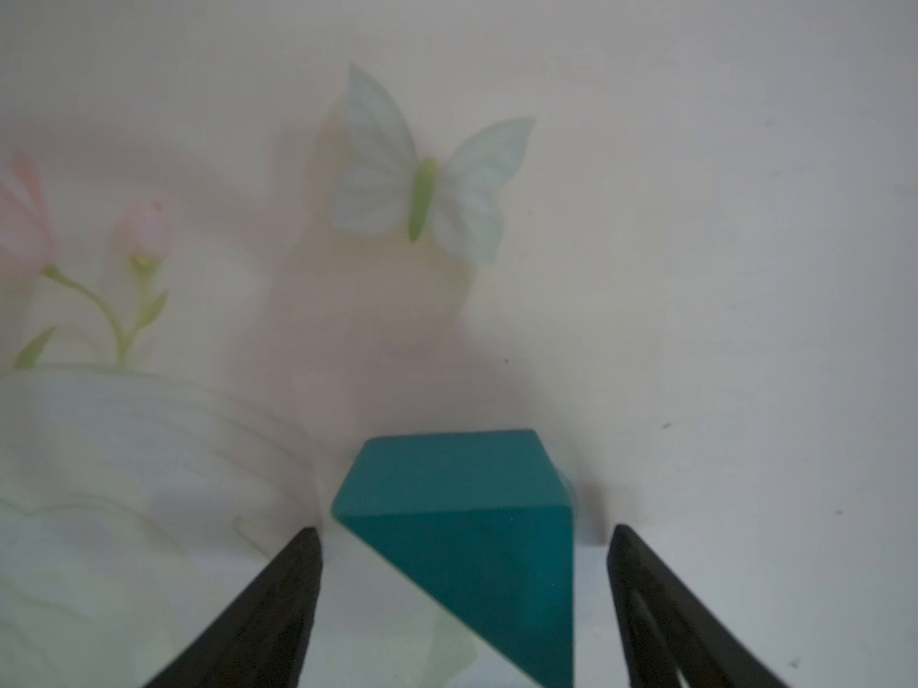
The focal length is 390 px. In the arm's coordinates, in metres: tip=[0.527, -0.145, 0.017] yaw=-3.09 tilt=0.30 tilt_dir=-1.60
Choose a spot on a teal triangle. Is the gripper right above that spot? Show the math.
Teal triangle: at (467, 512)
Going straight down, the gripper lands at: (470, 551)
Offset right in the picture ≈ -0.001 m
Offset up in the picture ≈ 0.024 m
Picture right, in the arm's axes = (cos(yaw), sin(yaw)) = (cos(-3.09), sin(-3.09)) = (-0.999, -0.052)
Picture up, in the arm's axes = (-sin(yaw), cos(yaw)) = (0.052, -0.999)
Move = offset right × picture right + offset up × picture up = -0.001 × (-0.999, -0.052) + 0.024 × (0.052, -0.999) = (0.002, -0.024) m
Target = tip + move = (0.527, -0.145) + (0.002, -0.024) = (0.529, -0.169) m
Distance to move = √(0.002² + (-0.024)²) = 0.024 m
Lined up (within 0.02 m)? 0.024 ≥ 0.02, so no
